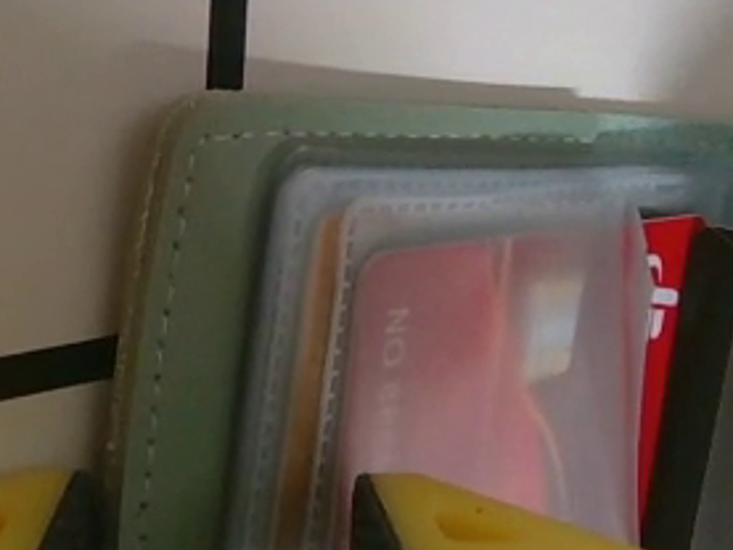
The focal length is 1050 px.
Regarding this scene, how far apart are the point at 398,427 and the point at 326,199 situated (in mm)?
24

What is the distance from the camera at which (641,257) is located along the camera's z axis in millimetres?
126

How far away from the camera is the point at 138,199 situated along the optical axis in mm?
89

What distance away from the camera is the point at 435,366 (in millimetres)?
106

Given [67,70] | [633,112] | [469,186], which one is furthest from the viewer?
[633,112]

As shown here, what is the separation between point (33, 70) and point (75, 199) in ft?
0.039

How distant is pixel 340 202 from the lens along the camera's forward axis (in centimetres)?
9.5

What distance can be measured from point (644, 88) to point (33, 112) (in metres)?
0.080

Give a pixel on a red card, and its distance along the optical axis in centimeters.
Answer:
(506, 345), 11.2 centimeters

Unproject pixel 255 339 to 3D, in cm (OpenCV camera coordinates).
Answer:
(-1.0, 0.6, 9.5)

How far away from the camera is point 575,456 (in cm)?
12.4

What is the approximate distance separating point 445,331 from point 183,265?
0.095 feet

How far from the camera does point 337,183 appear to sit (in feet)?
0.311

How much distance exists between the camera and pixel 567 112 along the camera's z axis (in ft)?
0.394

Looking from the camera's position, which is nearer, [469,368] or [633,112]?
[469,368]

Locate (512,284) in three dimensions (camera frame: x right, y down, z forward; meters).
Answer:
(0.014, 0.001, 0.111)

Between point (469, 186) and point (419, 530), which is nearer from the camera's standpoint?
point (419, 530)

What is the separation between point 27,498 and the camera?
83mm
